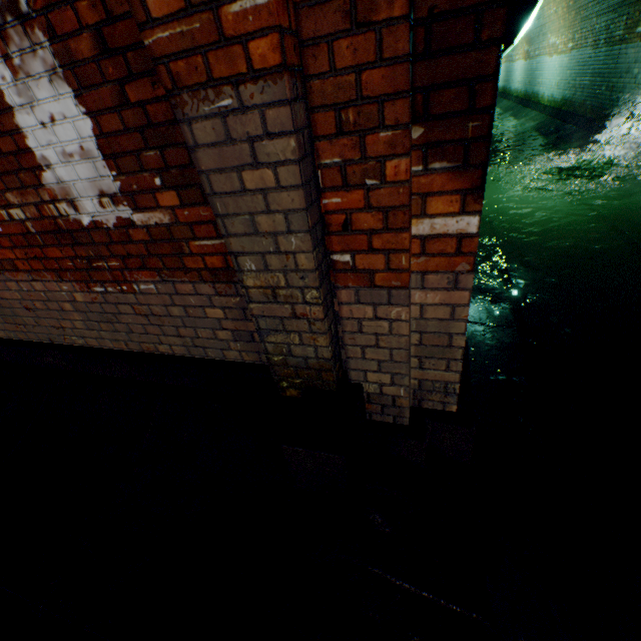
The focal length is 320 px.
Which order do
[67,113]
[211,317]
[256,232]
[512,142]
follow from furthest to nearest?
[512,142], [211,317], [67,113], [256,232]

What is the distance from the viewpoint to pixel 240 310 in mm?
2033

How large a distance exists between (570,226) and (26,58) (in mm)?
6721

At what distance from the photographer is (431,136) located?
1252mm

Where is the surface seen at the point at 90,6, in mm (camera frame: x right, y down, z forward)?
(-916, -1251, 1277)

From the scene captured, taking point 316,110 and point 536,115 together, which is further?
point 536,115

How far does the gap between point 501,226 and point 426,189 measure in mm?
5312

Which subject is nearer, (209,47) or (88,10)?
(209,47)

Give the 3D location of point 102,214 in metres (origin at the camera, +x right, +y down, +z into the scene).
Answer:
(-1.29, -0.63, 1.90)

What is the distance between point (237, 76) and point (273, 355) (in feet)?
4.33

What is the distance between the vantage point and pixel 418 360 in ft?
6.31

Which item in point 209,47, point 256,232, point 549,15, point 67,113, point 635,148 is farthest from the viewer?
point 549,15

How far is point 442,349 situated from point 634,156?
815cm

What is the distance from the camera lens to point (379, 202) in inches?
51.3

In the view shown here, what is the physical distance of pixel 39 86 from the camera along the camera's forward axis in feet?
5.05

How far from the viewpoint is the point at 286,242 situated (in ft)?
4.68

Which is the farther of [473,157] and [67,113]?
[67,113]

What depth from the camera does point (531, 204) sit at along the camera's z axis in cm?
638

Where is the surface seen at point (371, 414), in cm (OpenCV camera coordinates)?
(33, 61, 210)

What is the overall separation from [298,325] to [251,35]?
116cm

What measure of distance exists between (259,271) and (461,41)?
1148 millimetres

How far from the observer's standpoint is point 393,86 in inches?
42.1

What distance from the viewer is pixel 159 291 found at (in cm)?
215
